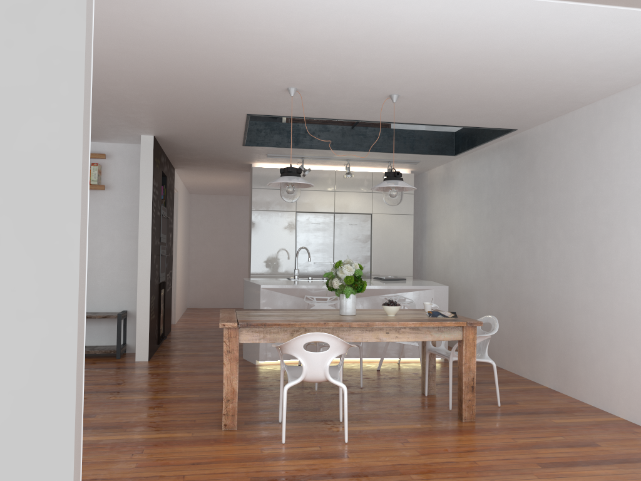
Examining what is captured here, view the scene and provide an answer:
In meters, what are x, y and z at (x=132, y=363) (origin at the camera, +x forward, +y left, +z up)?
(6.00, 2.03, -1.33)

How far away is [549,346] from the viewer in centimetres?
517

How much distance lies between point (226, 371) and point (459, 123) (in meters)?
3.29

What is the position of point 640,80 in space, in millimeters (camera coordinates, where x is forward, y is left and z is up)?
(4034, -2322, 1162)

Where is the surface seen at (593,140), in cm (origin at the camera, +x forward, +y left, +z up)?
(461, -227, 83)

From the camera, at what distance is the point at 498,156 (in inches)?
245

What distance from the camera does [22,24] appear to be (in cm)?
184

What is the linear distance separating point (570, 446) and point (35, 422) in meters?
3.15

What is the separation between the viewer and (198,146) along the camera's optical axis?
6.77 meters

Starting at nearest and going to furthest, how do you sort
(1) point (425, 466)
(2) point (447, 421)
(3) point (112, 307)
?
(1) point (425, 466) < (2) point (447, 421) < (3) point (112, 307)

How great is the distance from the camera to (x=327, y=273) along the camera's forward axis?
4.33 m

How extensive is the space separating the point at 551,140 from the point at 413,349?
2644 mm

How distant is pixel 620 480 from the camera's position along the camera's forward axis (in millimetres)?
3022

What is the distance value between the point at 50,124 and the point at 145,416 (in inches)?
110

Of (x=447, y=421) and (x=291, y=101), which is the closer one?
(x=447, y=421)

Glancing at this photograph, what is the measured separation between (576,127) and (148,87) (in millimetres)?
3635

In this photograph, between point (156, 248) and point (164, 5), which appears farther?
point (156, 248)

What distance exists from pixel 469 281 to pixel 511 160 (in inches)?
66.0

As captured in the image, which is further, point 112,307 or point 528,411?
point 112,307

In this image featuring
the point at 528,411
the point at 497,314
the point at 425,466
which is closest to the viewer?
the point at 425,466

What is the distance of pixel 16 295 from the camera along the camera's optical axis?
5.96 feet

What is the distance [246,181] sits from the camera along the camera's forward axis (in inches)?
395

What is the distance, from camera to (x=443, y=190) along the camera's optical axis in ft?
25.6
